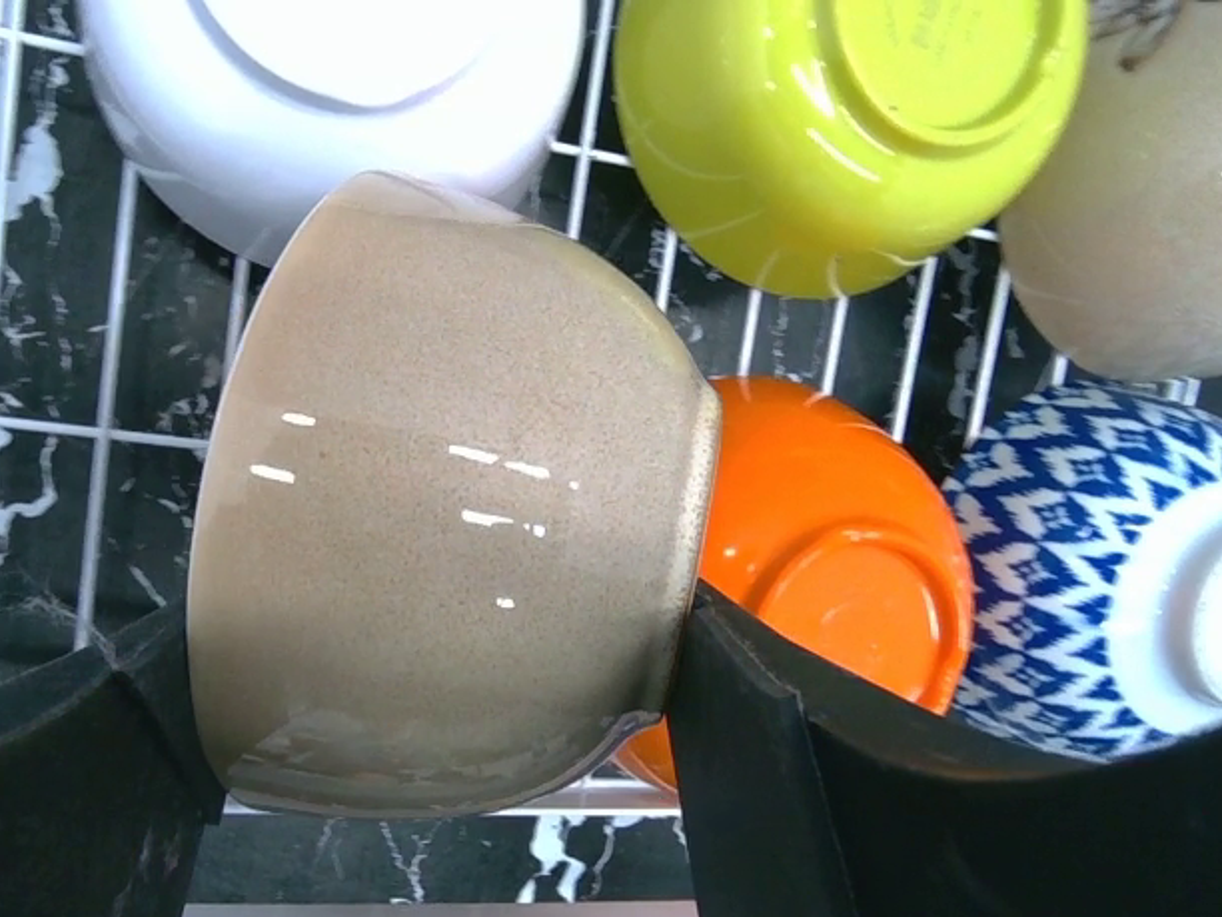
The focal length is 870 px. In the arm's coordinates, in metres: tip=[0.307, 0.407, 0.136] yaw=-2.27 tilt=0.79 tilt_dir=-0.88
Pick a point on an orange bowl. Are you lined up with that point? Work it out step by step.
Orange bowl: at (837, 558)
Spot straight below the gripper: (455, 590)
Error right in the image ≈ 0.086 m
Error up in the image ≈ -0.002 m
Image right, in the arm's axes = (cos(yaw), sin(yaw)) = (cos(-2.27), sin(-2.27)) = (-0.644, -0.765)
Image up, in the arm's axes = (-sin(yaw), cos(yaw)) = (0.765, -0.644)
Move = error right × image right + error up × image up = 0.086 × (-0.644, -0.765) + (-0.002) × (0.765, -0.644) = (-0.057, -0.065) m
Target = tip + move = (0.307, 0.407) + (-0.057, -0.065) = (0.250, 0.342) m
Length of the move = √((-0.057)² + (-0.065)²) = 0.086 m
Lined up (within 0.02 m)? 0.086 ≥ 0.02, so no
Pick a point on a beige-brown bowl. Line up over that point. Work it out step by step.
Beige-brown bowl: at (460, 460)
Spot straight below the gripper: (455, 590)
Error right in the image ≈ -0.006 m
Error up in the image ≈ 0.025 m
Image right, in the arm's axes = (cos(yaw), sin(yaw)) = (cos(-2.27), sin(-2.27)) = (-0.644, -0.765)
Image up, in the arm's axes = (-sin(yaw), cos(yaw)) = (0.765, -0.644)
Move = error right × image right + error up × image up = -0.006 × (-0.644, -0.765) + 0.025 × (0.765, -0.644) = (0.023, -0.012) m
Target = tip + move = (0.307, 0.407) + (0.023, -0.012) = (0.330, 0.395) m
Length of the move = √(0.023² + (-0.012)²) = 0.026 m
Lined up before moving (within 0.02 m)? 0.026 ≥ 0.02, so no
